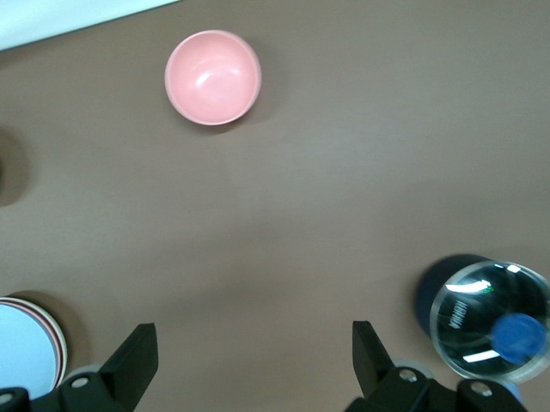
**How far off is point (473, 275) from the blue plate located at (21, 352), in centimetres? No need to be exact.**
That's roughly 70 centimetres.

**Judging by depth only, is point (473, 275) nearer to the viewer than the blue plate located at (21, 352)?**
Yes.

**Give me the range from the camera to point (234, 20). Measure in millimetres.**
521 millimetres from the camera.

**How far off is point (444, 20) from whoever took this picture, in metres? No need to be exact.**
Close to 0.51 metres.

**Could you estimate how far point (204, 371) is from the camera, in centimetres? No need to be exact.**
It's roughly 56 centimetres from the lens.

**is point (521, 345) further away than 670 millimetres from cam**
No.

